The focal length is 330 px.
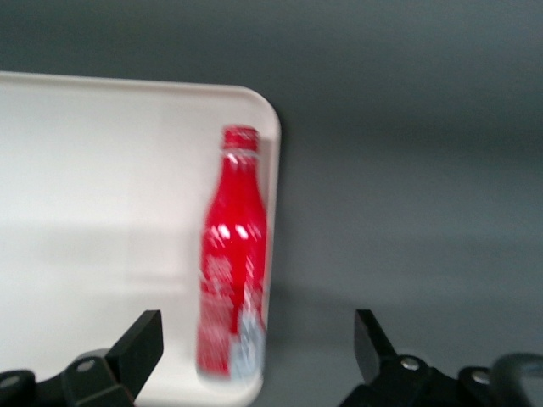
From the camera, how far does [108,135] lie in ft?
0.896

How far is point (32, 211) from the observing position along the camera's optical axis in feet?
0.899

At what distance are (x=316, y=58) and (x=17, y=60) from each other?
9.86 inches

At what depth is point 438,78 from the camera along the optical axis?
27.3 cm

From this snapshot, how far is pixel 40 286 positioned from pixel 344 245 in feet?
0.857

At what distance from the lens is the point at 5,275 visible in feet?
0.903

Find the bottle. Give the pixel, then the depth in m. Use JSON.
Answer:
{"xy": [232, 262], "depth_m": 0.232}

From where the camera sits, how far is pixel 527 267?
0.277 m

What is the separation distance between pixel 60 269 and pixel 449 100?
359 millimetres

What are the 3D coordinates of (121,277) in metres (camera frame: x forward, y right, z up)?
(0.276, -0.131, -0.063)

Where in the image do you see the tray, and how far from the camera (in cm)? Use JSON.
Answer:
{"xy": [103, 187], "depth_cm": 27.4}

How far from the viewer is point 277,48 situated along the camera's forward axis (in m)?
0.272

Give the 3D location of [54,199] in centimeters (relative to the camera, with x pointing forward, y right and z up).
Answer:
(27.4, -18.7, 0.4)

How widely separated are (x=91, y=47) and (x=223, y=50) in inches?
4.37

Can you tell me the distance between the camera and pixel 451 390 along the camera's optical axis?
0.301ft

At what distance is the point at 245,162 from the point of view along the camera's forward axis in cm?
24.0
